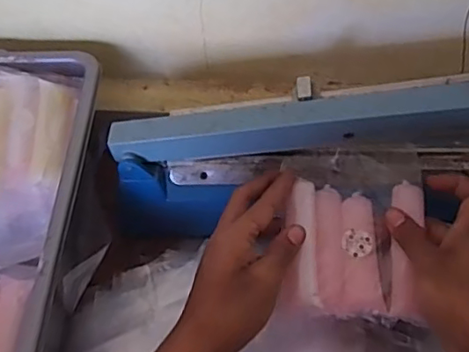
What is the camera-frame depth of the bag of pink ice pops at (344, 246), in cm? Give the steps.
Edges: (352, 151), (352, 317)
True size across the view ≈ 14.0 cm
Size in pixels = 317 − 151 = 166 px
Focal length ≈ 570 px
Distance from the camera = focal length × true size / size in pixels = 570 × 14.0 / 166 = 48.1 cm
